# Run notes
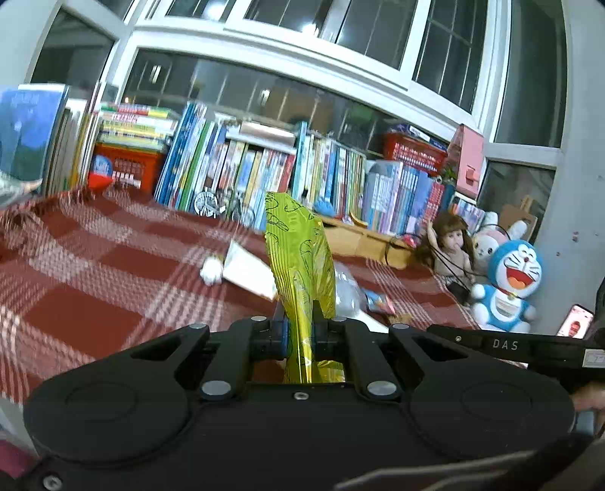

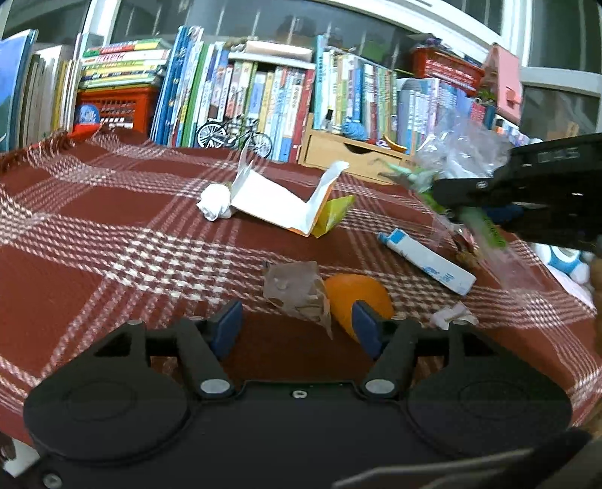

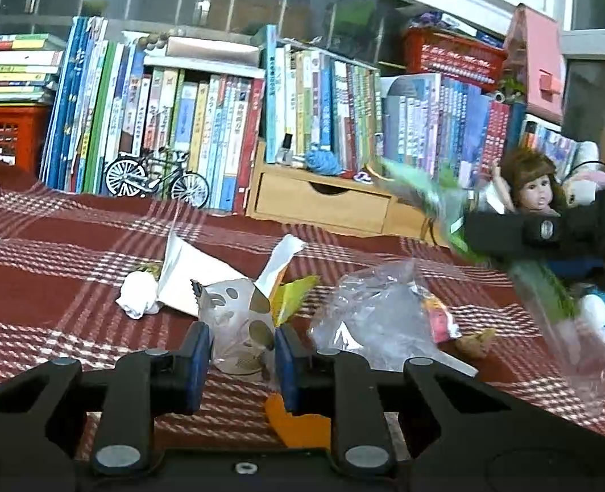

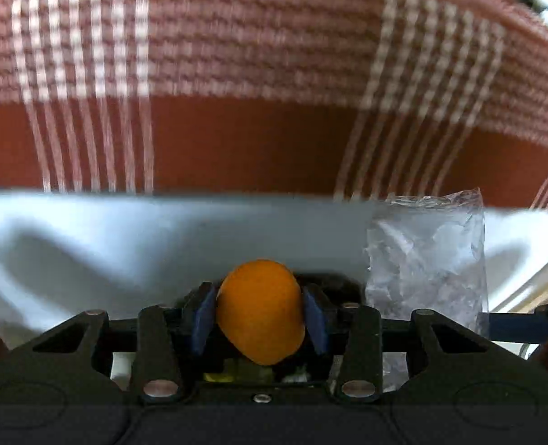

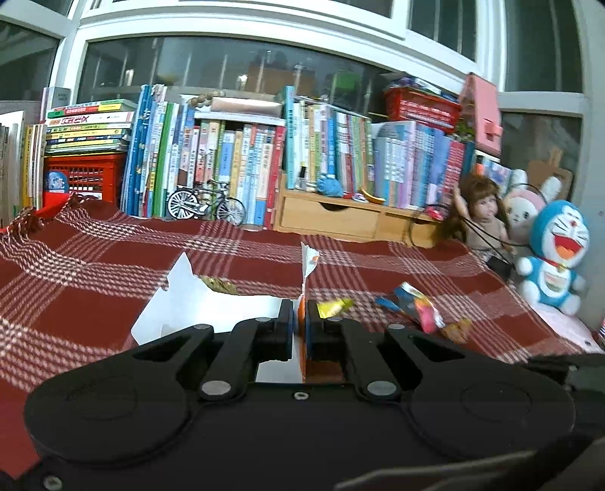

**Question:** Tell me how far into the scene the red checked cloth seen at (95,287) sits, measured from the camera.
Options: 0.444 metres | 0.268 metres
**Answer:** 0.268 metres

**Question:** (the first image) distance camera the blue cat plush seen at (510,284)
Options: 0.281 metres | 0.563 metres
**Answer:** 0.563 metres

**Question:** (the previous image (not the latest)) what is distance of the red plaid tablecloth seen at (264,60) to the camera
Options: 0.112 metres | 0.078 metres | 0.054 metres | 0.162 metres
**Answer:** 0.162 metres

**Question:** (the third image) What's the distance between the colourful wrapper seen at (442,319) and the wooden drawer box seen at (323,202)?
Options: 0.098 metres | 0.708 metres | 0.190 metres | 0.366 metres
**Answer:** 0.366 metres

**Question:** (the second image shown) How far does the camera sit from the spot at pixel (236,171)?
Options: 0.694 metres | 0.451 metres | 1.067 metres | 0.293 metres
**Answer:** 0.451 metres

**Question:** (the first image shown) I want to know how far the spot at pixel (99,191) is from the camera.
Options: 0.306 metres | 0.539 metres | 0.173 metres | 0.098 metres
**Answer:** 0.539 metres

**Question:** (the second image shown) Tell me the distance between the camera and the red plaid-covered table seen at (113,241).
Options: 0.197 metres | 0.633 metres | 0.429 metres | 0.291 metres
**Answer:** 0.197 metres

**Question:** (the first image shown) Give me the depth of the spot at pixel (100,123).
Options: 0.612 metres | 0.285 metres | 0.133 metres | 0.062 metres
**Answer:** 0.612 metres

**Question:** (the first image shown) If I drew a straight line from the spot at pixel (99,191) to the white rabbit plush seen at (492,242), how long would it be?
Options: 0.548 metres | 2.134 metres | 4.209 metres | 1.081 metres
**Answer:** 1.081 metres

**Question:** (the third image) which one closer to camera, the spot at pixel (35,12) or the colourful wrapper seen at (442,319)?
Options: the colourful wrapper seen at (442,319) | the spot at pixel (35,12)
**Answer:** the colourful wrapper seen at (442,319)

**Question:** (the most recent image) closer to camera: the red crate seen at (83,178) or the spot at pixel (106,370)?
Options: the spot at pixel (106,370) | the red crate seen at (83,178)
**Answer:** the spot at pixel (106,370)

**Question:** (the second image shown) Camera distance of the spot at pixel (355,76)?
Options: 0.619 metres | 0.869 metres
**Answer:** 0.619 metres

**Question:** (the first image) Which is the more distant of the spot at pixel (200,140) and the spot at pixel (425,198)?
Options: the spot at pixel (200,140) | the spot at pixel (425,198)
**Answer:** the spot at pixel (425,198)

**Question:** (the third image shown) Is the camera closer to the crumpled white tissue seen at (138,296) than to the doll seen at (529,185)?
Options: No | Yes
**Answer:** Yes

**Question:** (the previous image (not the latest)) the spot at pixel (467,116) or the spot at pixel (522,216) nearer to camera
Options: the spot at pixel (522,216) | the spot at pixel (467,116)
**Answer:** the spot at pixel (467,116)

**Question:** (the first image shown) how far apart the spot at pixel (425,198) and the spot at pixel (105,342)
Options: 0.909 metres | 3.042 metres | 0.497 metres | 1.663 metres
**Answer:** 0.909 metres

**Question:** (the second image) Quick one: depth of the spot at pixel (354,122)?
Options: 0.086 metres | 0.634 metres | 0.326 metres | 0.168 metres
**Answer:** 0.634 metres

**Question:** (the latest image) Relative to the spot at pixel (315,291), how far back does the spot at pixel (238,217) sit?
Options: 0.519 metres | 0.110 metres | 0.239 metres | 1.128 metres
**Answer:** 0.239 metres

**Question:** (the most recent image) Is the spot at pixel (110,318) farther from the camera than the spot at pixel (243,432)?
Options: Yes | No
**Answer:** Yes

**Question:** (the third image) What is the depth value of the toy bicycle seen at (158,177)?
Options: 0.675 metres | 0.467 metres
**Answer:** 0.675 metres

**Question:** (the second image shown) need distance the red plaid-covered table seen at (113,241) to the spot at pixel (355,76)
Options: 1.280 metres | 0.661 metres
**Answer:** 0.661 metres

